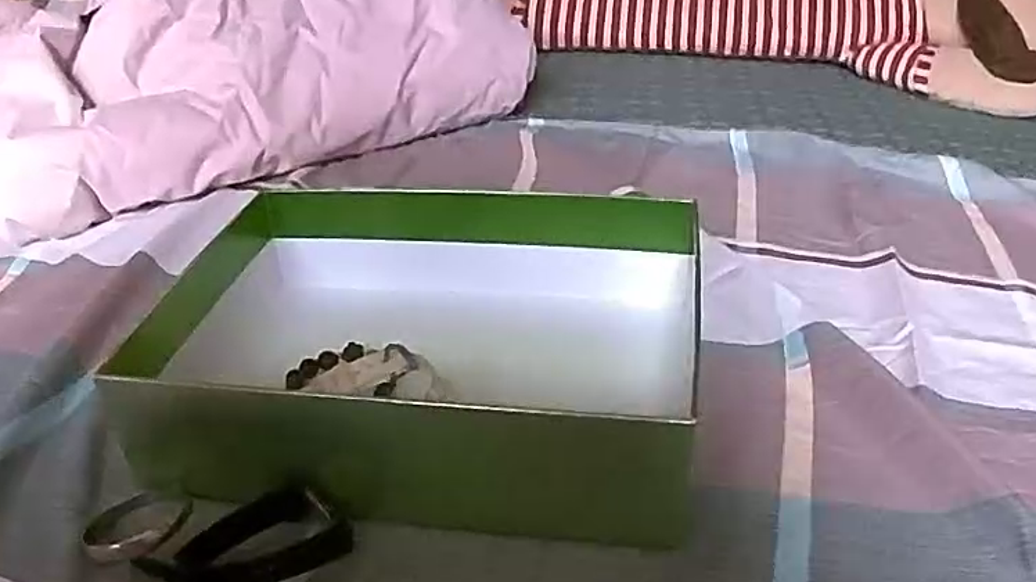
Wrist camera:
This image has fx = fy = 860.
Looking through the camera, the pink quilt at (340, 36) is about 71.7 cm away.
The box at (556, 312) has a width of 29.9 cm.
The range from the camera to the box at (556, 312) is 51.9 cm.
